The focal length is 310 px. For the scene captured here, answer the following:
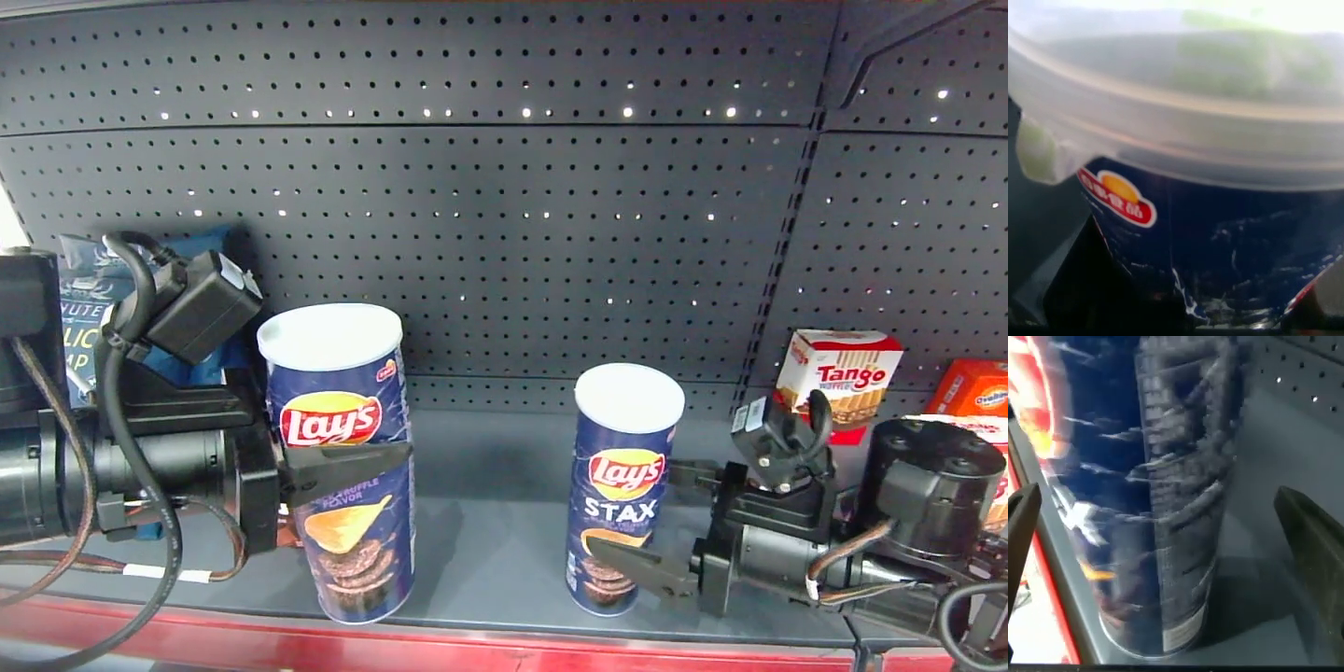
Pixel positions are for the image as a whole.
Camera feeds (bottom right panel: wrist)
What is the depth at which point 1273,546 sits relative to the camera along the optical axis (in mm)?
248

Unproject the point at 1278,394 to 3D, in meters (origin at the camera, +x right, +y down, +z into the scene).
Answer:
(0.115, -0.125, 0.365)

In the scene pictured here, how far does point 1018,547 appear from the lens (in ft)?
0.313

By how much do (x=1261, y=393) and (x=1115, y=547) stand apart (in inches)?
13.17

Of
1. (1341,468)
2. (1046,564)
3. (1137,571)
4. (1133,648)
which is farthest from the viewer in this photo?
(1341,468)

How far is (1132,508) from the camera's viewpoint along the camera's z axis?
0.099 metres

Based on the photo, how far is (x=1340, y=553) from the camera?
0.304 ft

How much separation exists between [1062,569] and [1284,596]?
15.9 centimetres

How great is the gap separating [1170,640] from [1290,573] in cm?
10.8

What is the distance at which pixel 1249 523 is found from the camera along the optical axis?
0.859 feet

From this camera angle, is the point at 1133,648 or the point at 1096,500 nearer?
the point at 1096,500

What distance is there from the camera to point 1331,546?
0.096 meters

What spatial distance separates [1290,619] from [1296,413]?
0.231 metres

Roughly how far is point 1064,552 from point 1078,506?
5.85 inches

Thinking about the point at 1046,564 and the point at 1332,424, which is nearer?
the point at 1046,564

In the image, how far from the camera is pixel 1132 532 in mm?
107

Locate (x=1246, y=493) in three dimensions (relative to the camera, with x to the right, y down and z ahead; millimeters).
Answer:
(62, -10, 286)

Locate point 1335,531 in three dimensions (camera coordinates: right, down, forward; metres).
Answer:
(0.048, 0.008, 0.100)

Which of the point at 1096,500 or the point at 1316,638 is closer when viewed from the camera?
the point at 1096,500

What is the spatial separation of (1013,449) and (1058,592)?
0.181 metres

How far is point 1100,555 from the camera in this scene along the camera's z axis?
11.7 centimetres

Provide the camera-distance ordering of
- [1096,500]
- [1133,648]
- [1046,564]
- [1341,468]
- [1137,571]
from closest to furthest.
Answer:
[1096,500], [1137,571], [1133,648], [1046,564], [1341,468]

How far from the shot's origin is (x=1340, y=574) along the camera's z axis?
8.9cm
